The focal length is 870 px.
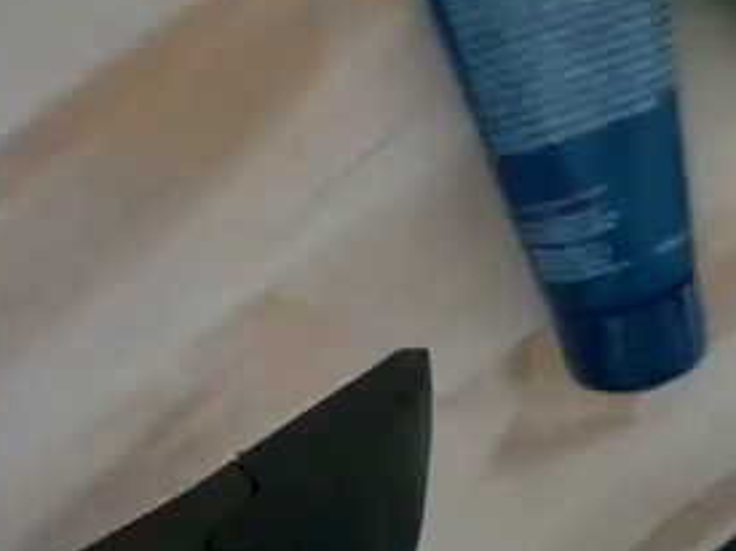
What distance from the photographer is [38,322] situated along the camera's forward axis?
0.159m

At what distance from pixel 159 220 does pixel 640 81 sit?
8.4 centimetres

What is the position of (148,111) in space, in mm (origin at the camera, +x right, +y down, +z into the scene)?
(-34, -26, 144)

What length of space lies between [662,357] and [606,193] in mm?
36

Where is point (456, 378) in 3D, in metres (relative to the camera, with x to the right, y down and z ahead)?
(0.019, 0.021, 0.182)

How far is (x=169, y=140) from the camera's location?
147 millimetres

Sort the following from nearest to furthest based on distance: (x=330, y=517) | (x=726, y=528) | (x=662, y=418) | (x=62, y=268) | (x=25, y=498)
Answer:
(x=330, y=517), (x=62, y=268), (x=25, y=498), (x=662, y=418), (x=726, y=528)

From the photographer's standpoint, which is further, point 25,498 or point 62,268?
point 25,498

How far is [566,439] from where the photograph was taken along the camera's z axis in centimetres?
19.6

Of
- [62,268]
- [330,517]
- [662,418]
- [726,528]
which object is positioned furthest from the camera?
[726,528]

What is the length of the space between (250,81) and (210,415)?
0.067 metres

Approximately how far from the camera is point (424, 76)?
0.149 meters

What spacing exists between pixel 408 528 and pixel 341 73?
8.0 centimetres

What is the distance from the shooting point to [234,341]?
0.551ft

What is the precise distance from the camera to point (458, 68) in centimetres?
13.9

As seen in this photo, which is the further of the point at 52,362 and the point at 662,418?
the point at 662,418

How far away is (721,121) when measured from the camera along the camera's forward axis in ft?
0.535

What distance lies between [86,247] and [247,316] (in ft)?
0.097

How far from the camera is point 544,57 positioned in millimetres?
133

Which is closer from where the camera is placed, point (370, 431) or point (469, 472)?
point (370, 431)

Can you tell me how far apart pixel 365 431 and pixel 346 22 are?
0.267 feet

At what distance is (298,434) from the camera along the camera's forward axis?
84 millimetres

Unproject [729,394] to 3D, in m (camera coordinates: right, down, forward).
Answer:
(0.088, 0.029, 0.201)
